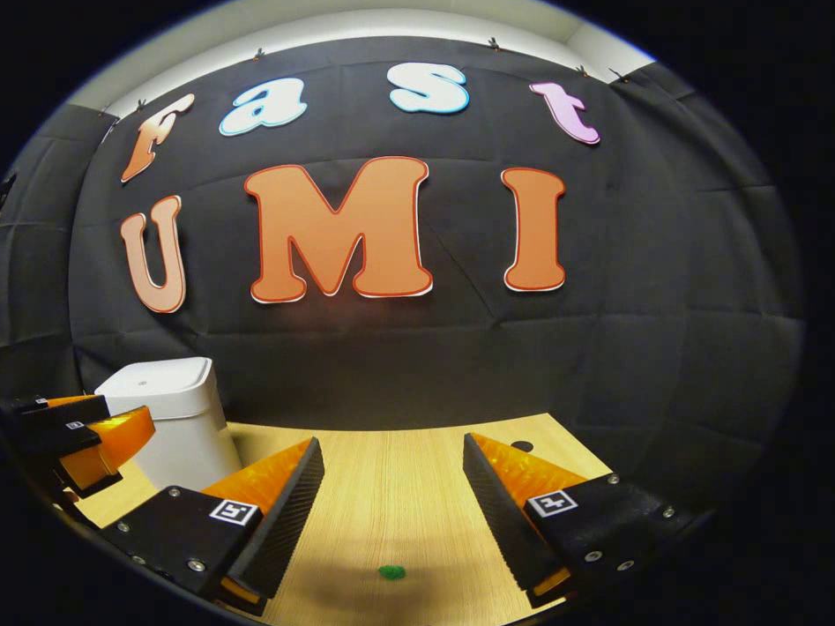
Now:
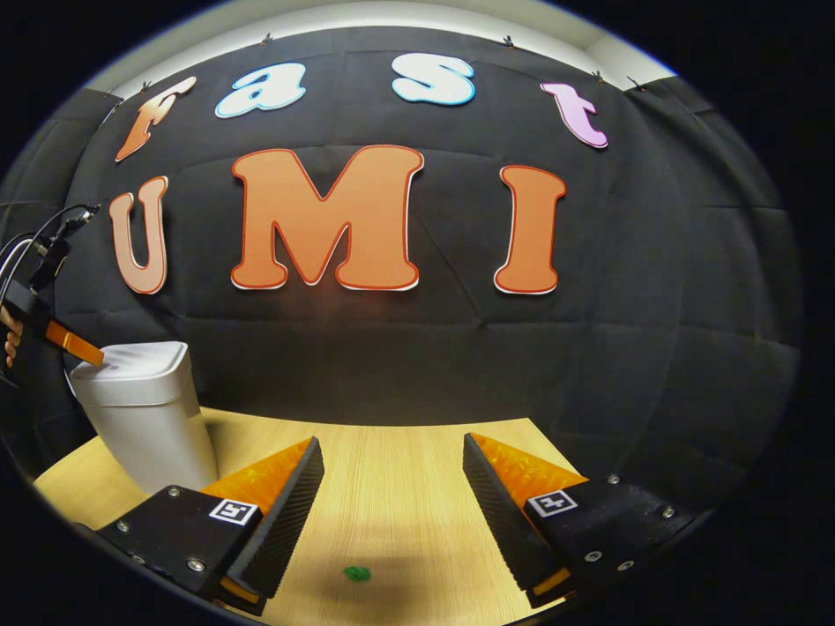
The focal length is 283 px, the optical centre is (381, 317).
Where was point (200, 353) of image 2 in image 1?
[223, 369]
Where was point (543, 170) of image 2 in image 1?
[541, 170]
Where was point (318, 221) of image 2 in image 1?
[333, 234]
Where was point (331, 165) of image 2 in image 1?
[340, 178]
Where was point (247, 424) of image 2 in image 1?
[272, 436]
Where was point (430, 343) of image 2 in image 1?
[449, 345]
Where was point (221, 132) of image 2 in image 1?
[228, 150]
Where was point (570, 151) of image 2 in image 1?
[565, 149]
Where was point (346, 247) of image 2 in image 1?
[362, 257]
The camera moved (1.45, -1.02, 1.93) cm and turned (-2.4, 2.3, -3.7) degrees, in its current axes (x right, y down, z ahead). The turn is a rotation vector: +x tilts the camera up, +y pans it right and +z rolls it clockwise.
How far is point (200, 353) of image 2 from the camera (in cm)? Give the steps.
Match in image 1: (223, 369)
Lens distortion: too large to triangulate
Estimated depth ~ 55.2 cm
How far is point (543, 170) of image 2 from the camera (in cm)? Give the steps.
Match in image 1: (541, 170)
Lens distortion: too large to triangulate
Estimated depth ~ 46.6 cm
